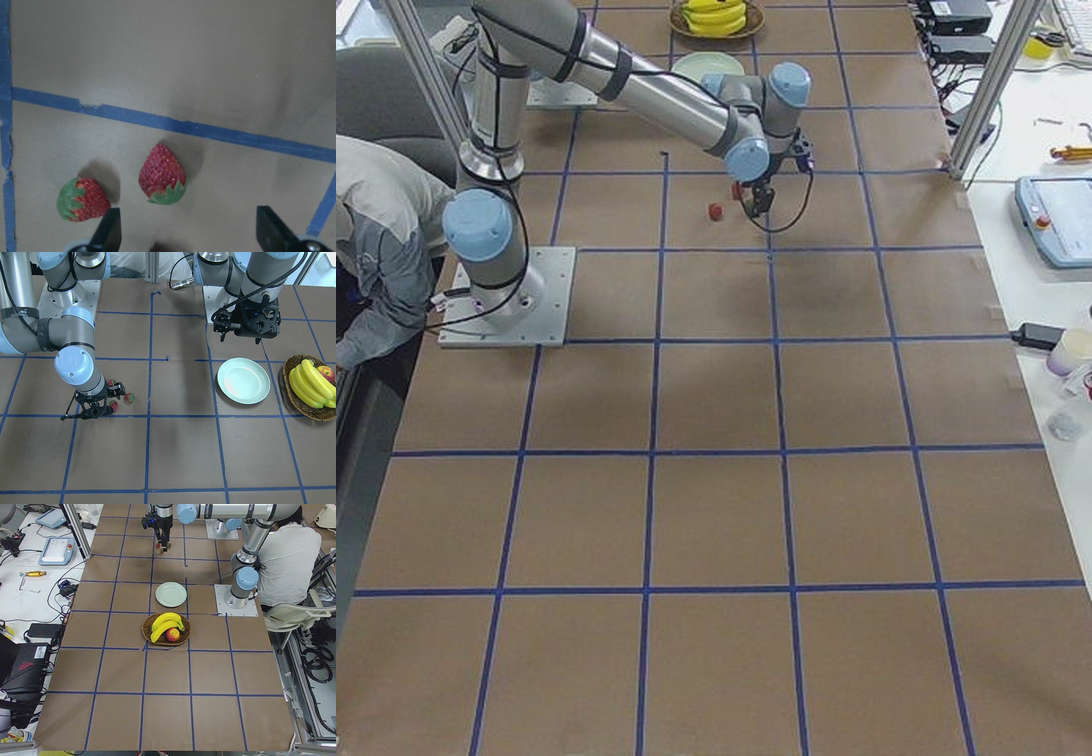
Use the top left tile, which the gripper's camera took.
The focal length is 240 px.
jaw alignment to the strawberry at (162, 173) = Left: 16 mm and up: 29 mm.
